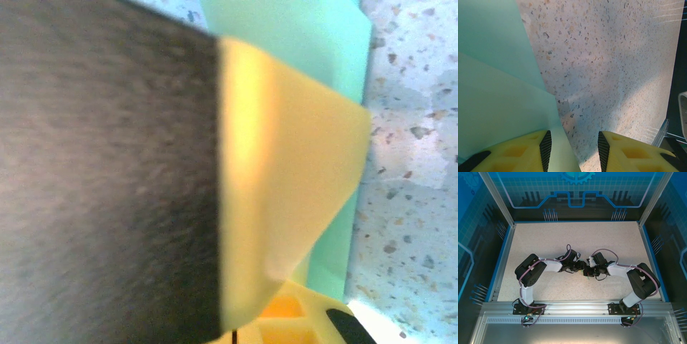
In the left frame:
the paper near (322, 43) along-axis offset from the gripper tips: 2.2 centimeters
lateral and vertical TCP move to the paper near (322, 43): Right by 2.6 centimeters, up by 7.1 centimeters
